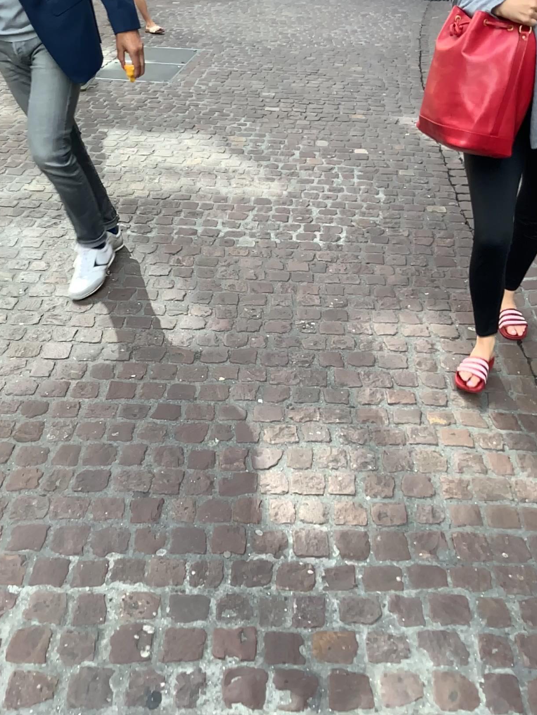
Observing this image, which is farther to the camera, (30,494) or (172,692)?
(30,494)

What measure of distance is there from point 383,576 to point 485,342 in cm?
93

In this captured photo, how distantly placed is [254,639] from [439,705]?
0.41 meters

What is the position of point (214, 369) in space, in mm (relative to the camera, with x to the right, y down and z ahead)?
(-184, 40, 2407)

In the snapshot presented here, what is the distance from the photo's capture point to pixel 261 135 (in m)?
4.46

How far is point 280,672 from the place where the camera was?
1521 millimetres

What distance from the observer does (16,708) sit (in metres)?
1.46

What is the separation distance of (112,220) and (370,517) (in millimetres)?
1763

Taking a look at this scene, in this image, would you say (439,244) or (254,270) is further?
(439,244)

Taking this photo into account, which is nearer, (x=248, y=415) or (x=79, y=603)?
(x=79, y=603)

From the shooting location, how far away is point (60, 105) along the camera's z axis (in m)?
2.46

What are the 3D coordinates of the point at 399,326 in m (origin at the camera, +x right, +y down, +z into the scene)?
(0.50, -0.12, 2.66)

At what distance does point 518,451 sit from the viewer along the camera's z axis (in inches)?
82.7

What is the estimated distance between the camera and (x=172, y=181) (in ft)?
12.5

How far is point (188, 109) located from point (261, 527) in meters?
3.80

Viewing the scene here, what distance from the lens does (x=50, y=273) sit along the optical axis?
294 centimetres

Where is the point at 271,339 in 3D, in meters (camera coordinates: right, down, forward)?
(0.01, -0.07, 2.57)

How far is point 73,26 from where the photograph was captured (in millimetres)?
2283

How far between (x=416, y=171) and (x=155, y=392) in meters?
2.41

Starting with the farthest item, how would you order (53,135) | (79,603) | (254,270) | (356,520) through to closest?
(254,270) > (53,135) > (356,520) > (79,603)

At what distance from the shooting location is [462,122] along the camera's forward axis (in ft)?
6.13

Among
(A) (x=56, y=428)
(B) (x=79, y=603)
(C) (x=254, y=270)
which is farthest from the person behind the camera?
(C) (x=254, y=270)

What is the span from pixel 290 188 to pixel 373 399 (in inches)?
71.7
